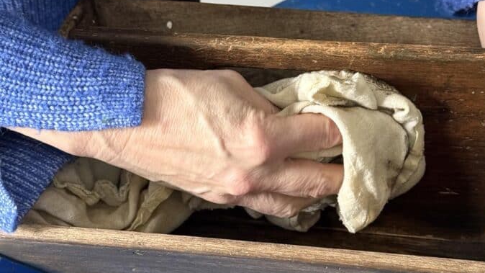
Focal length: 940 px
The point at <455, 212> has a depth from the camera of 776 millimeters.
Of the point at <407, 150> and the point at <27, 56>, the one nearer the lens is the point at <27, 56>.
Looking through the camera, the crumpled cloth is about 656 millimeters away.
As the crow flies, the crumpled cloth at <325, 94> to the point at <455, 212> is 190 millimeters.
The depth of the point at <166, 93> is 609 millimeters.
